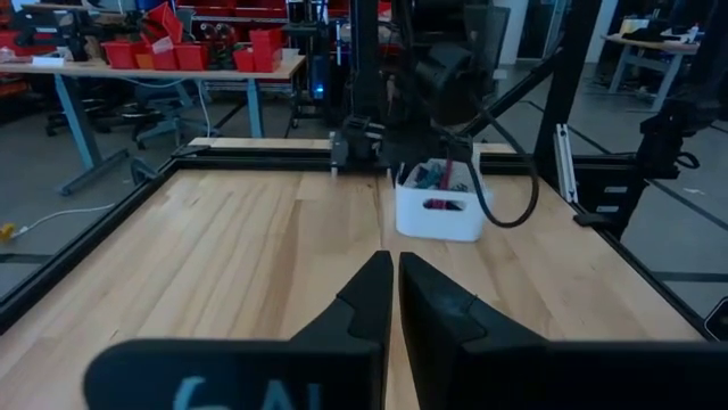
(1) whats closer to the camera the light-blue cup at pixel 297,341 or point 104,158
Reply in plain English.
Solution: This image doesn't seem to have a light-blue cup in it.
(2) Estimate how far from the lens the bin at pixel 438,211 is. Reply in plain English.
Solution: Looking through the camera, the bin at pixel 438,211 is about 1.7 ft away.
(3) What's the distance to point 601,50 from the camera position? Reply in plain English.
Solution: The camera is separated from point 601,50 by 17.1 ft.
